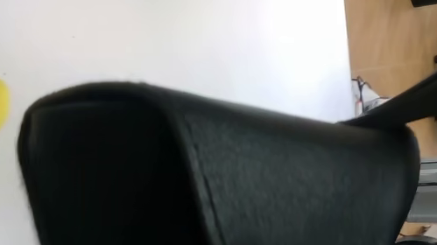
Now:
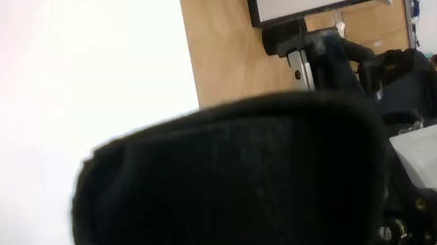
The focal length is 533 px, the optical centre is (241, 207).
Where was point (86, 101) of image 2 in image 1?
[239, 52]
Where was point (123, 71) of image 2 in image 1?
[275, 21]
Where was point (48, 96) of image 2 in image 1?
[206, 46]
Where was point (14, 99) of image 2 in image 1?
[176, 48]
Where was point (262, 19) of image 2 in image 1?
out of view
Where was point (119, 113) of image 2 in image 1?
[269, 64]
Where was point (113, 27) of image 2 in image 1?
out of view
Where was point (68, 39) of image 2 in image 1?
out of view
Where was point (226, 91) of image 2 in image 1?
[363, 46]
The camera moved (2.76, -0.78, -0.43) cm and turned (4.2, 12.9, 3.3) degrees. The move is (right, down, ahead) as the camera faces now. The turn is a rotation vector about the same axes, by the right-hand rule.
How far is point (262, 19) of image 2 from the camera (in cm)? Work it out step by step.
Match in image 1: out of view, so can't triangulate
Depth ≈ 320.7 cm
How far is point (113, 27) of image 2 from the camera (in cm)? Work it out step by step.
Match in image 1: out of view, so can't triangulate
Depth ≈ 67.4 cm
